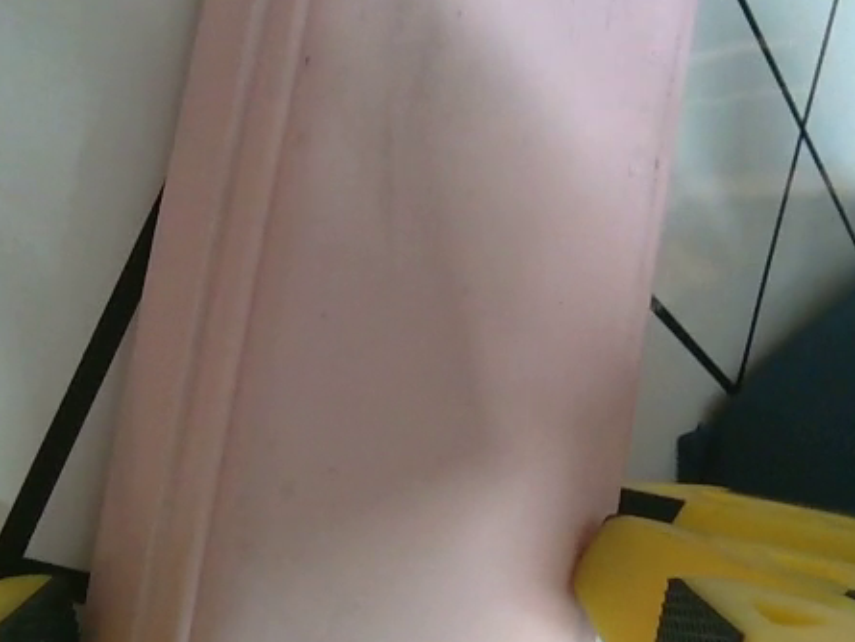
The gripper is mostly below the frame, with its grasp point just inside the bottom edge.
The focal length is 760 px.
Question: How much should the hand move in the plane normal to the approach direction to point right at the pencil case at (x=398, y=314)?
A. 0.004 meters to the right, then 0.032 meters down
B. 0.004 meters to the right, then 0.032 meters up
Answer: B.

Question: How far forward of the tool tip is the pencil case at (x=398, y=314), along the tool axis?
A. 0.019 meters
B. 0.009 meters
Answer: A.

